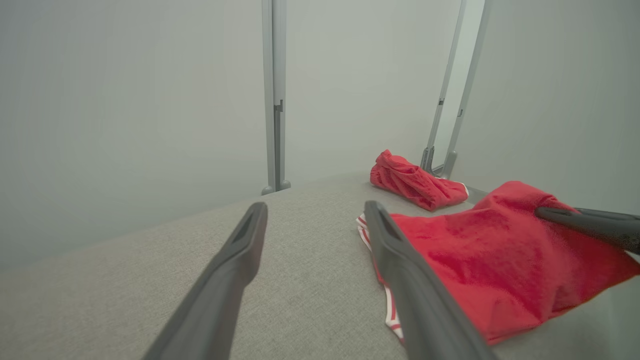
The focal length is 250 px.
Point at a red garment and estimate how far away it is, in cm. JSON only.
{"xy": [434, 193], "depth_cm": 40.9}
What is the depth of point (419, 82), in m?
1.079
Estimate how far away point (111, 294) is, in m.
0.226
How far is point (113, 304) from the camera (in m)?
0.215
